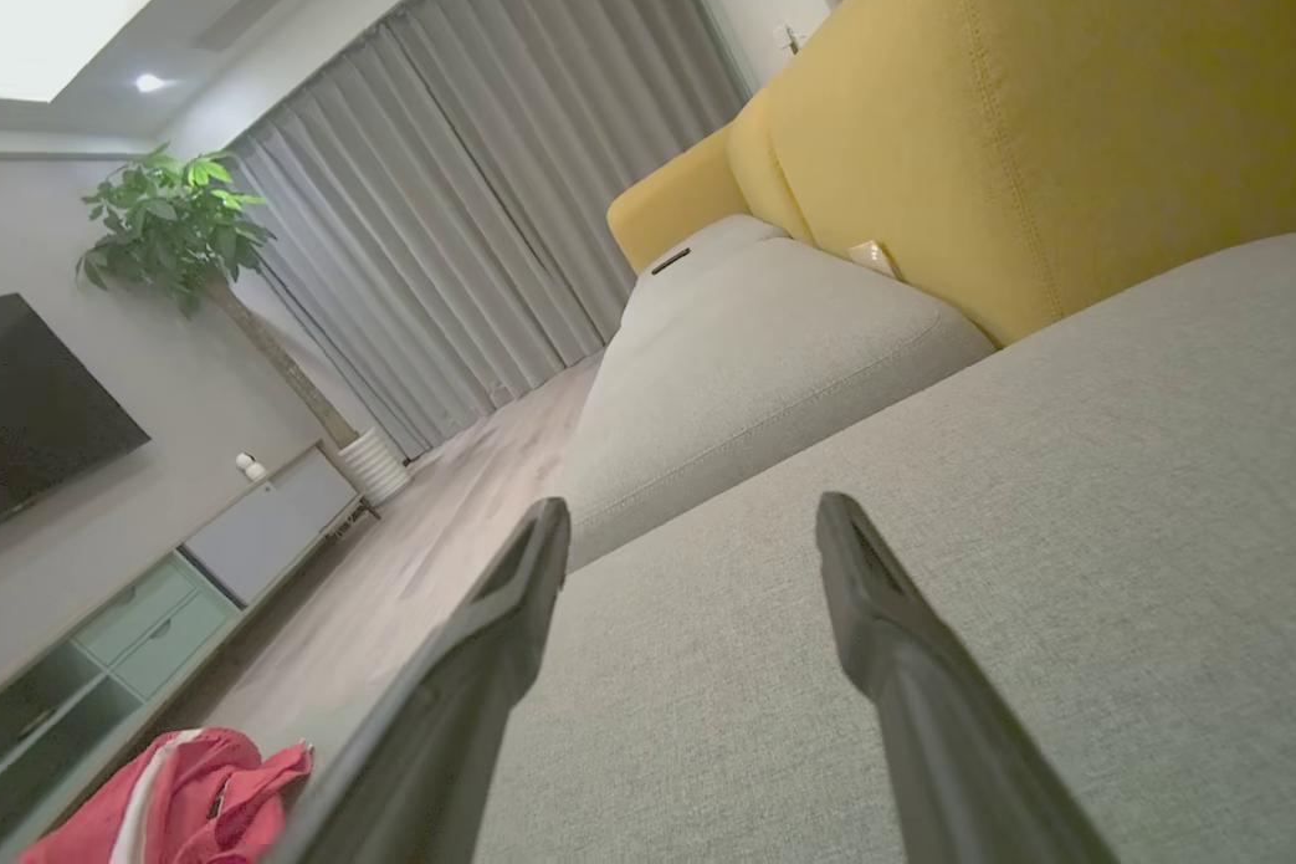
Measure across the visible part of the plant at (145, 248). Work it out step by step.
True span ≈ 75.9 cm
Opposite edges: (94, 284), (235, 187)
Span in the image = √((235 - 94)² + (284 - 187)²) = 171 px
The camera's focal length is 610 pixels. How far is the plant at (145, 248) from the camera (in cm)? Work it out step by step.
Distance from the camera = focal length · true span / span in the image = 610 · 75.9 / 171 = 270.8 cm
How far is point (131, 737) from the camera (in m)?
1.72
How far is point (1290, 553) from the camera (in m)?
0.20
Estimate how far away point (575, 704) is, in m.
0.34
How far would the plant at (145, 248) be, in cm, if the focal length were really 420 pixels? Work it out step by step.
Distance from the camera = focal length · true span / span in the image = 420 · 75.9 / 171 = 186.4 cm
